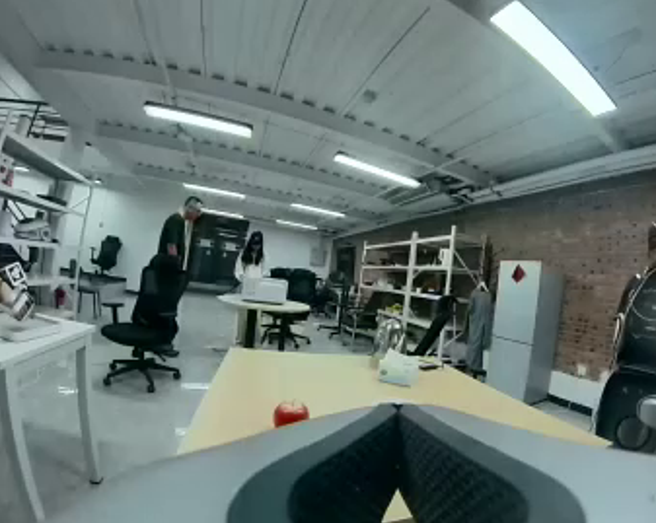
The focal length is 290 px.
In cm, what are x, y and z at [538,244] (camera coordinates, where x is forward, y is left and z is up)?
(299.3, -253.0, 22.7)

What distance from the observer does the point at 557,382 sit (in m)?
2.46

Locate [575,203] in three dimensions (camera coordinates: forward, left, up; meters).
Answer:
(2.579, -2.767, 0.697)

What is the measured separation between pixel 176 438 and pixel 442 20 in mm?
3209

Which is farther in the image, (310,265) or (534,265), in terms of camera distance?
(310,265)

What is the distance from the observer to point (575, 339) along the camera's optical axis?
2383 millimetres

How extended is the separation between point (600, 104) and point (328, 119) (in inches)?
99.62

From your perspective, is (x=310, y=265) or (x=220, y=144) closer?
(x=220, y=144)

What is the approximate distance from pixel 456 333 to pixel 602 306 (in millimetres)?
1875

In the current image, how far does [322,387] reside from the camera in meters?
0.94

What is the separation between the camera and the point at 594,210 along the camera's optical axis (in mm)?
2343

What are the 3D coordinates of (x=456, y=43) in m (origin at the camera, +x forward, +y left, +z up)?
(1.713, -0.857, 1.608)

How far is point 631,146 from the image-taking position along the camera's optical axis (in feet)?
6.44

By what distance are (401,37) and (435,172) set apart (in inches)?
101.84

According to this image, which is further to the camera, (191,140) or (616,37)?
(191,140)

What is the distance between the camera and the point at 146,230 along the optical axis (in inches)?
220.06

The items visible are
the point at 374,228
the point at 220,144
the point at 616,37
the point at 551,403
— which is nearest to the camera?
the point at 616,37

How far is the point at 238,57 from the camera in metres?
2.35

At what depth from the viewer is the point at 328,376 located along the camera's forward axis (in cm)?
106.5

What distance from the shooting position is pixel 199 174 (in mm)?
5599

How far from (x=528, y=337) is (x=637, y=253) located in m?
1.41

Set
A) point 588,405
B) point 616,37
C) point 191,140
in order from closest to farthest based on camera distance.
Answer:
point 616,37
point 588,405
point 191,140

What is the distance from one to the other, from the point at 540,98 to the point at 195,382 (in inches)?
158.05
